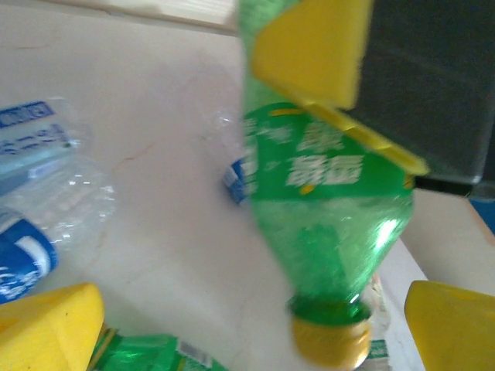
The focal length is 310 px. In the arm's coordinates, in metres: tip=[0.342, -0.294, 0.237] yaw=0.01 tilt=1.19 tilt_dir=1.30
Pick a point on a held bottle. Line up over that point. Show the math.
Held bottle: at (329, 224)
Spot straight below the gripper: (107, 365)
Offset right in the image ≈ 0.014 m
Offset up in the image ≈ 0.019 m
Image right, in the arm's axes = (cos(yaw), sin(yaw)) = (cos(0.01), sin(0.01)) = (1.000, 0.010)
Image up, in the arm's axes = (-sin(yaw), cos(yaw)) = (-0.010, 1.000)
Move = offset right · image right + offset up · image up = 0.014 · (1.000, 0.010) + 0.019 · (-0.010, 1.000) = (0.014, 0.019) m
New position = tip + move = (0.342, -0.294) + (0.014, 0.019) = (0.356, -0.275) m
Distance to move = √(0.014² + 0.019²) = 0.024 m
Already lined up (within 0.02 m)? 0.024 ≥ 0.02, so no
